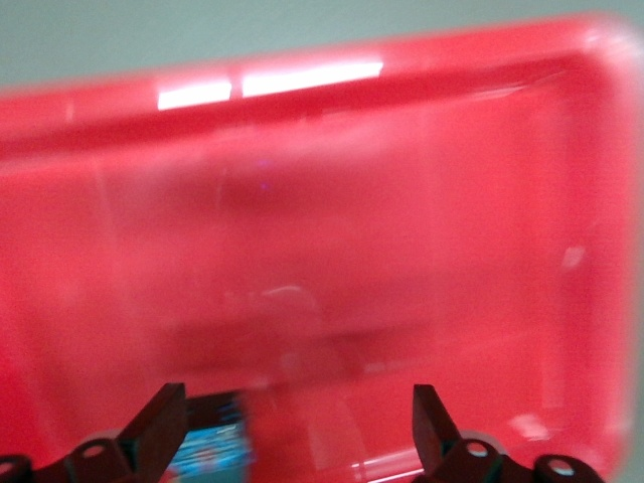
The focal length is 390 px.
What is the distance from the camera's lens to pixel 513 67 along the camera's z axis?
179mm

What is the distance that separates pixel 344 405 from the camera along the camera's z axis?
22.0 centimetres

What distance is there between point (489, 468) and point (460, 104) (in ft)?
0.51

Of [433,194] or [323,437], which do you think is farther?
[323,437]

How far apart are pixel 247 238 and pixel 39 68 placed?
0.360 feet

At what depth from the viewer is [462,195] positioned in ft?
0.65

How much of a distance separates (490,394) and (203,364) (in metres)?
0.17

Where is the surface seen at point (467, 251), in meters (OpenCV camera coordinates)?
(0.076, 0.003, 0.207)

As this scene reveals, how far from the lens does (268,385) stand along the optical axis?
0.21 metres

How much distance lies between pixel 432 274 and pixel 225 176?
0.12m

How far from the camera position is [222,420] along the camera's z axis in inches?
7.30

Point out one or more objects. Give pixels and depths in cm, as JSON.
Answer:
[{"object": "dark-bodied button", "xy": [214, 452], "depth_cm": 18.3}]

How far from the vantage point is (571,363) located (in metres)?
0.23

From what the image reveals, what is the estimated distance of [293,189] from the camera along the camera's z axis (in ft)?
0.61

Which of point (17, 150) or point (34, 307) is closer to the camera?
point (17, 150)

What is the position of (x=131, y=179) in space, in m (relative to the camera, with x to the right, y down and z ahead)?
(-0.087, -0.030, 0.175)

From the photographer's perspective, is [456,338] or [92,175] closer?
[92,175]

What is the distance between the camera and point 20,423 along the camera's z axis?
185 millimetres
